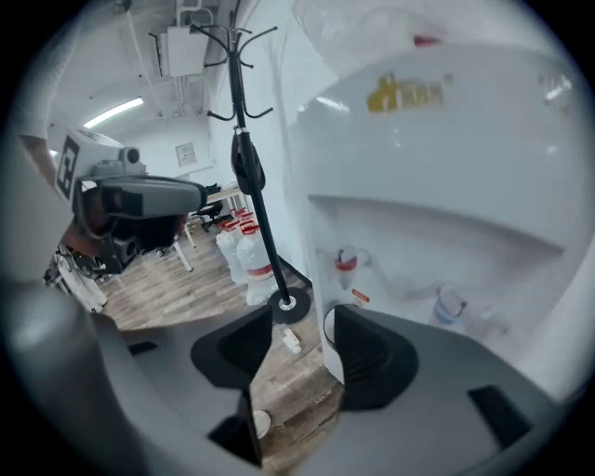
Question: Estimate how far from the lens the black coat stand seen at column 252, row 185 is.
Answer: 54.8 centimetres

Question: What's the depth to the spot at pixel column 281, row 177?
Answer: 78.7 centimetres

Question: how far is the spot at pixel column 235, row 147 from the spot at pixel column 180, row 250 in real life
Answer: 139.2 centimetres

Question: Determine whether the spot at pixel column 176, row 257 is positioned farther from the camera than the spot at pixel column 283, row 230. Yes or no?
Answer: Yes

